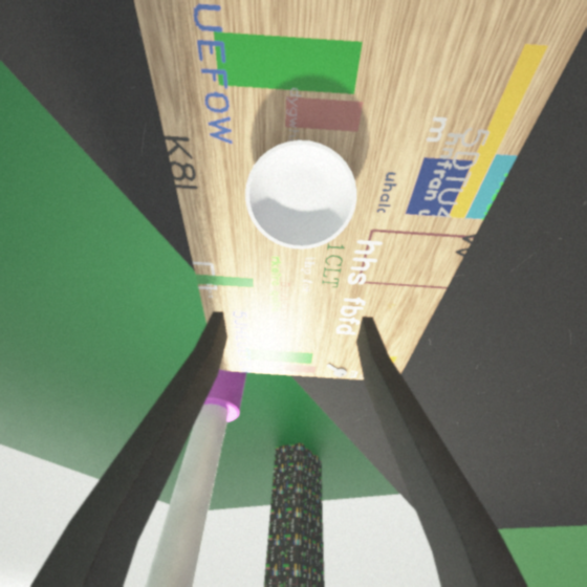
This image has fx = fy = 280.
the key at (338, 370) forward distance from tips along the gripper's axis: 17.9 centimeters
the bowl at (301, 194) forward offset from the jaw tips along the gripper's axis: 16.7 centimeters
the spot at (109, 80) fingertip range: 23.8 centimeters
